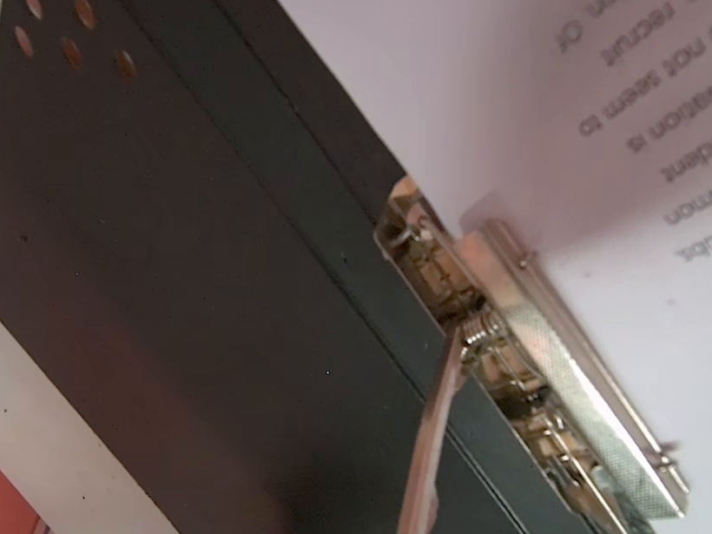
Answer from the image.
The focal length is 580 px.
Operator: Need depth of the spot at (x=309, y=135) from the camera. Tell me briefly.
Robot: 13.7 cm or so.
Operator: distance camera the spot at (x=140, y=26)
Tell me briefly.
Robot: 15.2 cm, roughly.
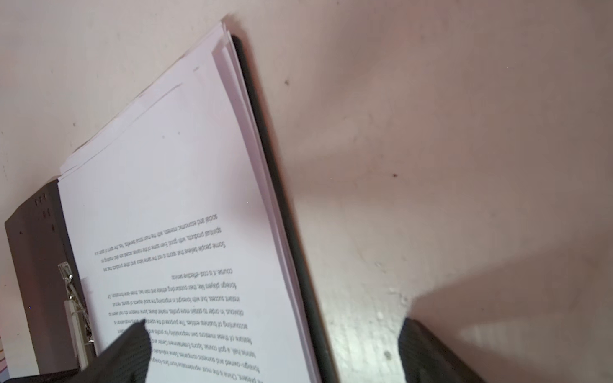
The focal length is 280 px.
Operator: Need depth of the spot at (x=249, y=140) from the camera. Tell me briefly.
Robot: 12.1 cm or so.
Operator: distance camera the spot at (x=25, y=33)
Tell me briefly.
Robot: 23.4 cm, roughly.
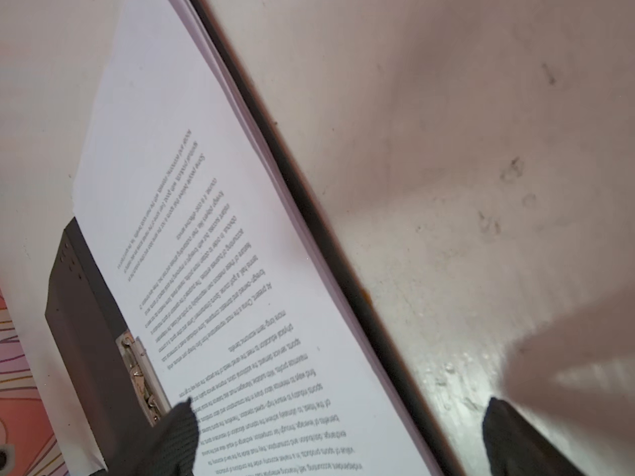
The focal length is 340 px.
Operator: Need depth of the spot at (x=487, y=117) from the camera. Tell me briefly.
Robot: 8.4 cm or so.
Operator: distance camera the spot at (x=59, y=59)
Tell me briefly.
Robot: 25.4 cm, roughly.
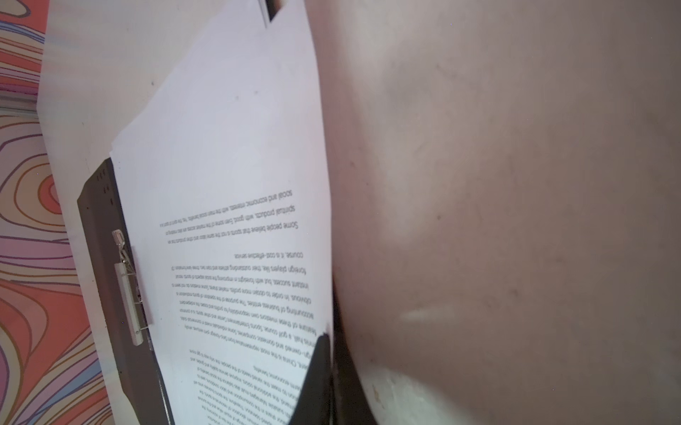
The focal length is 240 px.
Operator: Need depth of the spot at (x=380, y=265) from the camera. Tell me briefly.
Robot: 8.7 cm or so.
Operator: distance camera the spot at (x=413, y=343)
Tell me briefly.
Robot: 8.5 cm, roughly.
